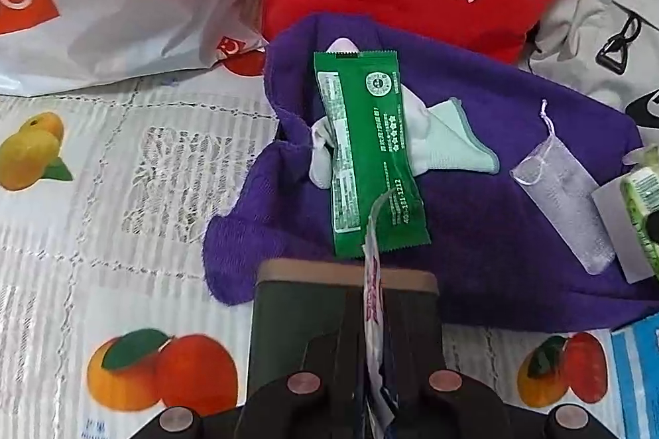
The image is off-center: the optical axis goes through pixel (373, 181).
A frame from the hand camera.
Provide the 3D position vector of the long green packet in the camera's frame, axes x right, y down, z forward, in centimetres.
(0.0, -2.5, 23.8)
